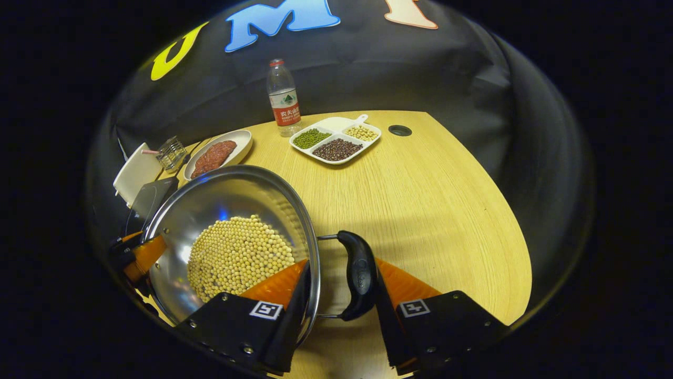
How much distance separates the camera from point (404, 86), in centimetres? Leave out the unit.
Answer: 37.2
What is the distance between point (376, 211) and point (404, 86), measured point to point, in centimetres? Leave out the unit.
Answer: 44.3
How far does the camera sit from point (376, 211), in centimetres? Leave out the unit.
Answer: 21.0
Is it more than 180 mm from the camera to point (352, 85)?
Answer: yes
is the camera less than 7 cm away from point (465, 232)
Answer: no
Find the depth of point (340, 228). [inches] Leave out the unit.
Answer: 7.9
